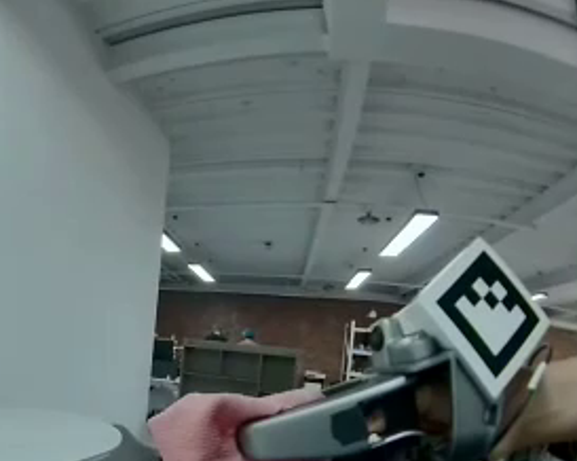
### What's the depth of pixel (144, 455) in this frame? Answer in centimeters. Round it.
138 cm

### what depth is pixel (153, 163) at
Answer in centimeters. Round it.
221 cm

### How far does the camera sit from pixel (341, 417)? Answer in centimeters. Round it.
16 cm

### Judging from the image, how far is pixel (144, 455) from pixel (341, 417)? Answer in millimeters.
1850 mm

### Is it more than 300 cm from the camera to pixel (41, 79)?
no

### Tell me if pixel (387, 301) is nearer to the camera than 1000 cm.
yes

